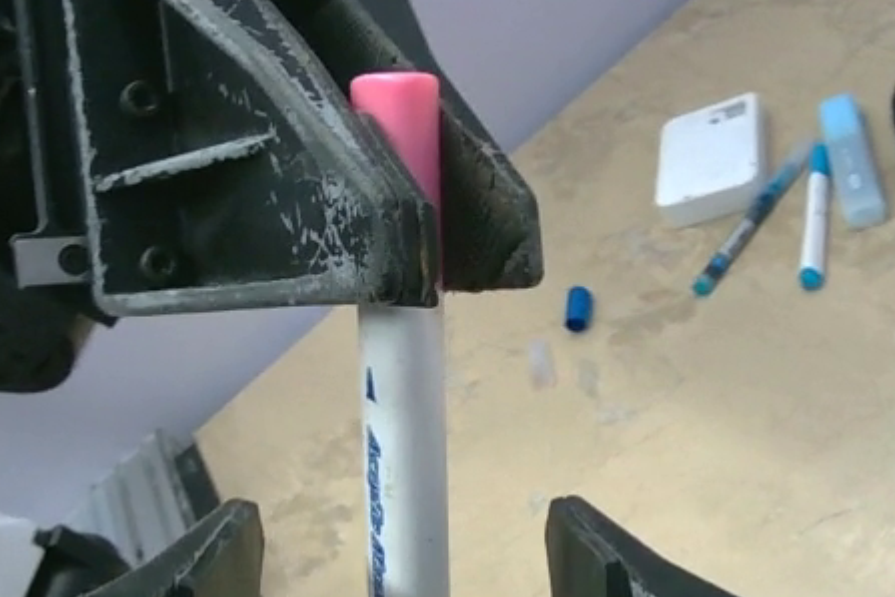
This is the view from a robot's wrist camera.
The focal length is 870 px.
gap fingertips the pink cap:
6 centimetres
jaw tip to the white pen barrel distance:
3 centimetres
